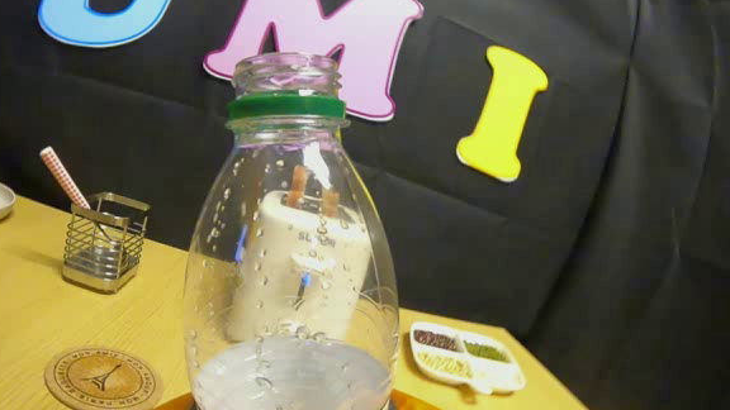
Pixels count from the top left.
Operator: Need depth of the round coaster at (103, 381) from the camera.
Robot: 217mm.
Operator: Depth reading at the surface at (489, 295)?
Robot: 874mm.
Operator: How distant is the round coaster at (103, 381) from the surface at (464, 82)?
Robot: 799mm.
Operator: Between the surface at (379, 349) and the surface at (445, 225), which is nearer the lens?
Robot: The surface at (379, 349).
